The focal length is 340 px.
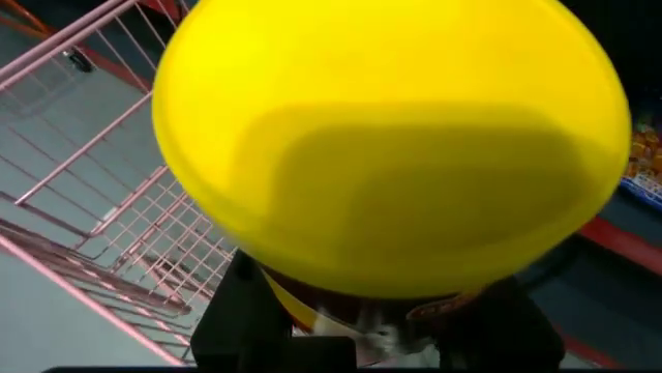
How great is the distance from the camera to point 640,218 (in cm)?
54.7

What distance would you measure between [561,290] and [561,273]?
0.046 metres

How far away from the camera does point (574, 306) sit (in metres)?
0.881

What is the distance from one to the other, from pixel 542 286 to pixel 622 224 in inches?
16.30

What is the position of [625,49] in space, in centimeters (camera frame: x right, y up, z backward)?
(52.6, 25.5, -60.8)

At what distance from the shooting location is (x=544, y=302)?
0.887 meters

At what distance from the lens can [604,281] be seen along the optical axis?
89.4 cm

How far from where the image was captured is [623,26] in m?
0.583

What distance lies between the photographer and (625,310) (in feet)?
2.858

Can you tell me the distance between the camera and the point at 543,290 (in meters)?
0.894

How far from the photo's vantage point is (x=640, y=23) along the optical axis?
56.7 centimetres

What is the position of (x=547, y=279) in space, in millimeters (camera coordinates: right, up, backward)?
(575, -237, -902)

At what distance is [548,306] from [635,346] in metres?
0.214

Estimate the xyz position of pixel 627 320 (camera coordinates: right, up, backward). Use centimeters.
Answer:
(75.3, -33.3, -86.3)

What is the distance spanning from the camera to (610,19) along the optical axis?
1.916 ft
